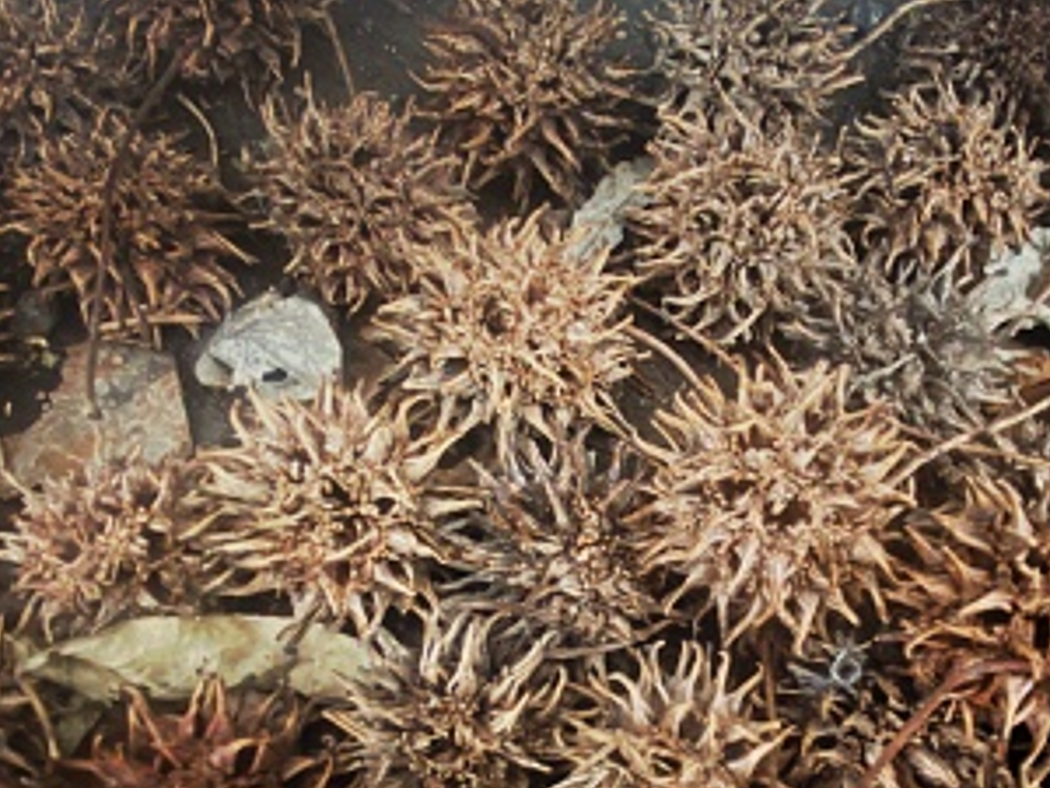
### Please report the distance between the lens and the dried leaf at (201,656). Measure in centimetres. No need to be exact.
~25 centimetres.

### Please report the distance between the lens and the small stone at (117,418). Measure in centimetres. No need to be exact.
~27 centimetres.

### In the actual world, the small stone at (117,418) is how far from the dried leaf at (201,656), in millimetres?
~42 millimetres.

